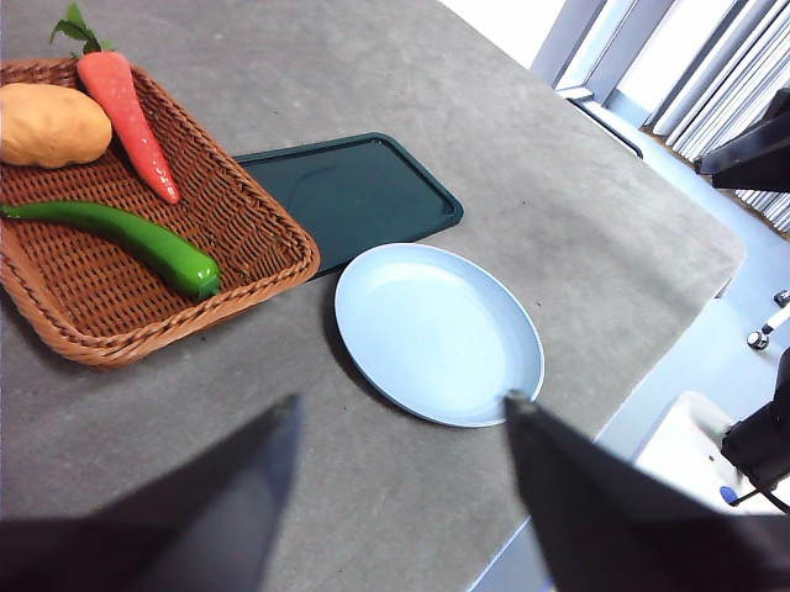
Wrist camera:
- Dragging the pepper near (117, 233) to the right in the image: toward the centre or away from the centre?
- Toward the centre.
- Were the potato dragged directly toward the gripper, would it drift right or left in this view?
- Right.
